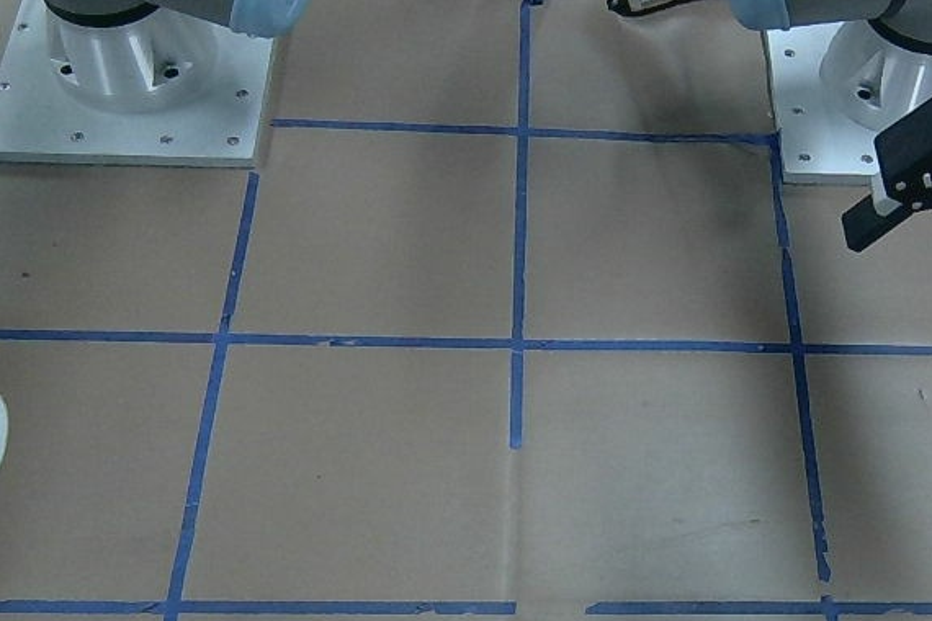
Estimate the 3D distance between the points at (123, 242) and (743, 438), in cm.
56.8
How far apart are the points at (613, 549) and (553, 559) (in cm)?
4.8
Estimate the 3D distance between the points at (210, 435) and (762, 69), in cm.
64.2
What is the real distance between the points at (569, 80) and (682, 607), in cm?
55.7
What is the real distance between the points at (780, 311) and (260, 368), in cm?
44.6
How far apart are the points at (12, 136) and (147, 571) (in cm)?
46.4
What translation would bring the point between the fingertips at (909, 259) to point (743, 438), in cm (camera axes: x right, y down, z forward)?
-4.5, 9.4, 34.4
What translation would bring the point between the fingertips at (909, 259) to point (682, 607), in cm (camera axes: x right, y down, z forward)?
-10.0, 22.1, 26.7
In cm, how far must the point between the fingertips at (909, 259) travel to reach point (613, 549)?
37.0
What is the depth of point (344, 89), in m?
1.105
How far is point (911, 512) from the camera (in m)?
0.906
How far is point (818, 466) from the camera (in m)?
0.926
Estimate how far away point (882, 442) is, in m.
0.940
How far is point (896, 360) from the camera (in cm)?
98.2
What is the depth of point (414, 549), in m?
0.870
